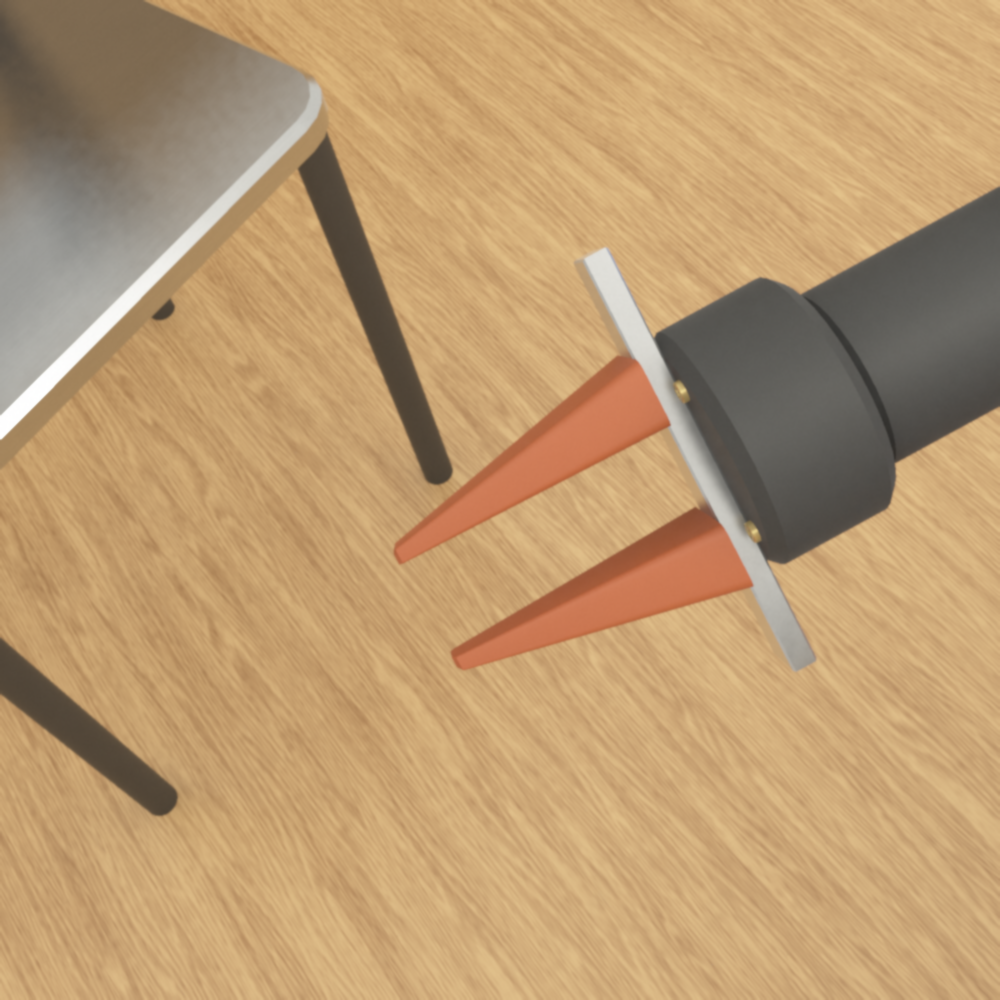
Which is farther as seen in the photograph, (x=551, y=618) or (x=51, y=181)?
(x=51, y=181)

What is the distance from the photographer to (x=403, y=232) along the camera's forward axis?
4.665 ft

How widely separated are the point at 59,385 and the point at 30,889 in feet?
1.720

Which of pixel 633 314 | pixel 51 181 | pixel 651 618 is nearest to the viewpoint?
pixel 633 314

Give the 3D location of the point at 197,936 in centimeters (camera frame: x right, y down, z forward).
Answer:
(-24.1, 34.8, 107.8)

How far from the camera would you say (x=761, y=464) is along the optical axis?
0.269m

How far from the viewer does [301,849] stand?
1100 mm

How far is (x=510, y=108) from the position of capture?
1.488m

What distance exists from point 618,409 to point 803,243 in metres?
1.106

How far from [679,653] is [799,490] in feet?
2.868

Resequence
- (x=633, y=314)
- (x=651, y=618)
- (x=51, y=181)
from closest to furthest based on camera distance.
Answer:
(x=633, y=314) → (x=51, y=181) → (x=651, y=618)

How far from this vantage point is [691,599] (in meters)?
0.289

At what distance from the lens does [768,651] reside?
1.120m

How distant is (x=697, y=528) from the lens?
0.962 feet

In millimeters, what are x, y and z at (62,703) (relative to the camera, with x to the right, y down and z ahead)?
(-308, 143, 953)

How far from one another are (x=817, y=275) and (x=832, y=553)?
0.303m

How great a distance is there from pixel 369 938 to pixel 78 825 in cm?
27.7

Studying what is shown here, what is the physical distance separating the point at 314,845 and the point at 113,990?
190 millimetres

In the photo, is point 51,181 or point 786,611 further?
point 51,181

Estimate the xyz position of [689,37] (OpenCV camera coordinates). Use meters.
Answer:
(0.210, -0.512, 1.498)

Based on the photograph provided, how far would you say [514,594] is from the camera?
3.889 ft

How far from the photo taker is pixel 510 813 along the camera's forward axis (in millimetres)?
1087

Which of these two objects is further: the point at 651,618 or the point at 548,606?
the point at 651,618
